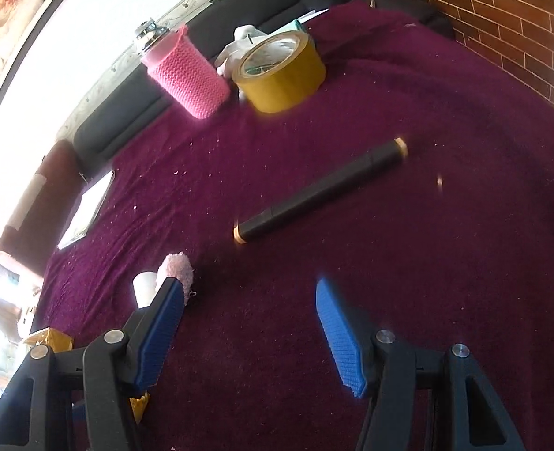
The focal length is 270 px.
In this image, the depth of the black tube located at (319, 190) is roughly 19.1 cm.
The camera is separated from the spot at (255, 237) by 21.1 cm.
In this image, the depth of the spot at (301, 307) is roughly 16.4 cm.
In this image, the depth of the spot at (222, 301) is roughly 19.7 cm.
